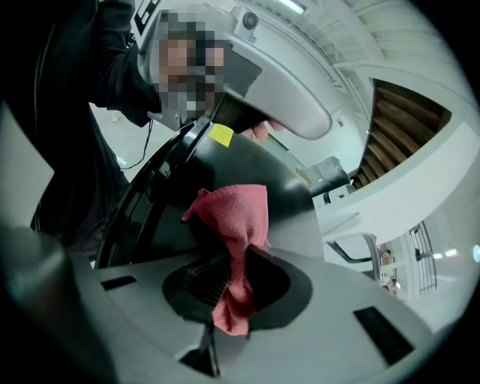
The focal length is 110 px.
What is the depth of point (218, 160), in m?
0.18
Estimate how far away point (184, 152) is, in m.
0.15
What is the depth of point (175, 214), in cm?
11.1
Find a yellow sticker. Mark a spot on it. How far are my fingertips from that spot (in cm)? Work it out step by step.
Where the fingertips would meet: at (231, 243), depth: about 10.7 cm
Yellow sticker: at (221, 135), depth: about 21.3 cm
Forward = object depth - fingertip depth = 21.3 - 10.7 = 10.6 cm
Right of the fingertips: about -2.7 cm
Down from the fingertips: about -16.2 cm
Straight-line distance = sqrt(forward^2 + right^2 + down^2) = sqrt(10.6^2 + (-2.7)^2 + (-16.2)^2) = 19.5 cm
